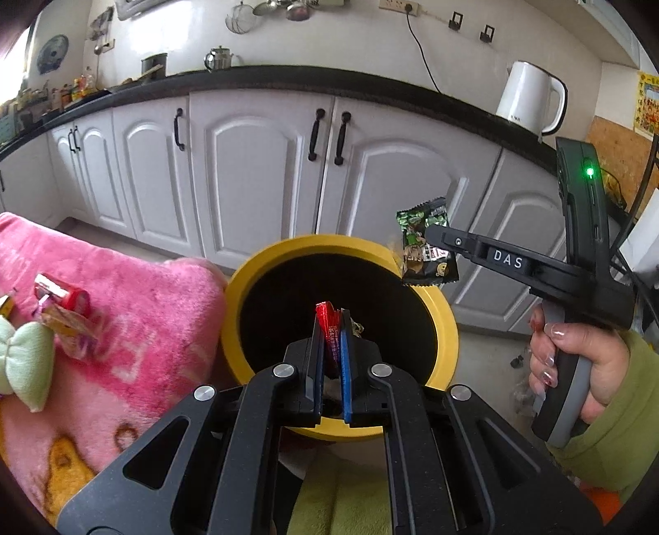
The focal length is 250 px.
Of the spot at <187, 110> and the spot at <336, 419>, nearest the camera position is the spot at <336, 419>.
The camera sees the spot at <326, 257> at a depth of 37 cm.
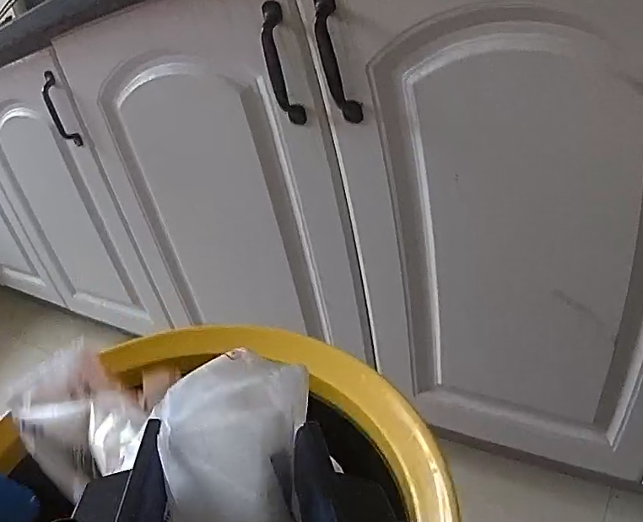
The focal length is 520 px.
Of the spot at <272, 38> and the spot at <335, 270>, nearest the camera position is the spot at <272, 38>.
The camera sees the spot at <188, 131> at a depth of 60 cm.
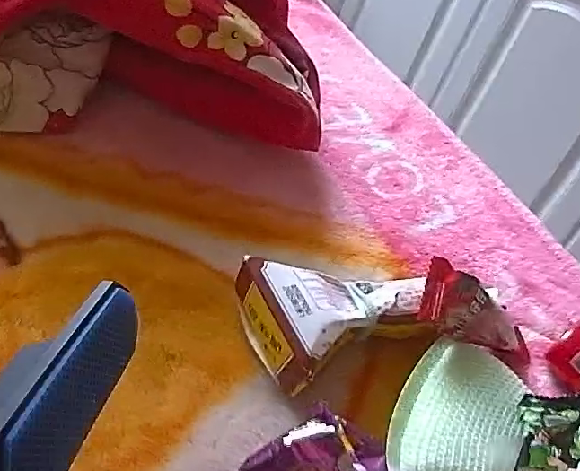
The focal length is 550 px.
Of the spot at <237, 438> and the spot at <565, 226>, nearest the camera position is the spot at <237, 438>.
The camera sees the spot at <139, 227> at a depth of 27 cm.
